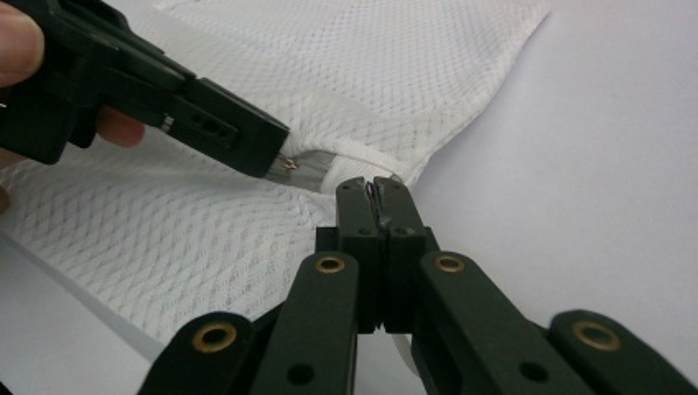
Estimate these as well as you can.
Q: For this image, is the spot at pixel (223, 130) less than 0.07 m away from the camera? Return a boolean.
A: False
Q: Looking at this photo, what's the depth of the spot at pixel (323, 22)? A rough figure will do.
A: 0.29 m
Q: Compute the depth of the spot at pixel (269, 139) in camera coordinates. A rough figure will do.
A: 0.12 m
Q: Give me the range from the camera to the spot at pixel (570, 315). A rough figure will do.
A: 0.06 m
Q: Camera-to-spot at pixel (494, 60) range? A rough figure will do.
A: 0.24 m
Q: So how far away from us is the spot at pixel (130, 167) in this picture? A rough figure will do.
A: 0.18 m
Q: What distance separates the spot at pixel (570, 315) from the spot at pixel (269, 139)? A rough figure will do.
A: 0.10 m
Q: Range to the spot at pixel (358, 112)? A rough figure will do.
A: 0.20 m
